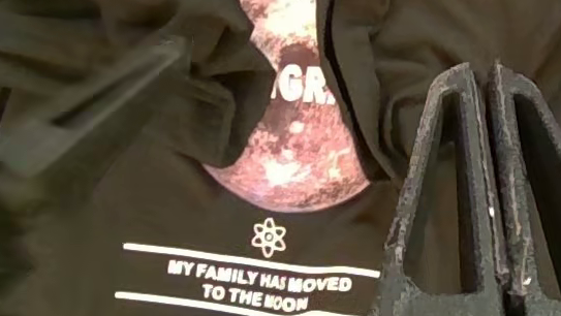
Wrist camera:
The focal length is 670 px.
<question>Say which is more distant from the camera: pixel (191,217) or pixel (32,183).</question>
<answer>pixel (191,217)</answer>
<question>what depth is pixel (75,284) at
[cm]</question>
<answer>40.8</answer>
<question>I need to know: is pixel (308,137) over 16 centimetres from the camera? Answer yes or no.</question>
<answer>yes</answer>
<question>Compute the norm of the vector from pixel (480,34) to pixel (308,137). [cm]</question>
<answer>11.0</answer>
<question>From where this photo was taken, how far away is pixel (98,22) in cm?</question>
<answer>39.6</answer>
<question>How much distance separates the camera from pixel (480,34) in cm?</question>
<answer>34.5</answer>
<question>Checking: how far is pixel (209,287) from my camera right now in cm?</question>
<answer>39.0</answer>
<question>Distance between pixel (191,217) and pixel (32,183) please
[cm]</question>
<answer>19.8</answer>
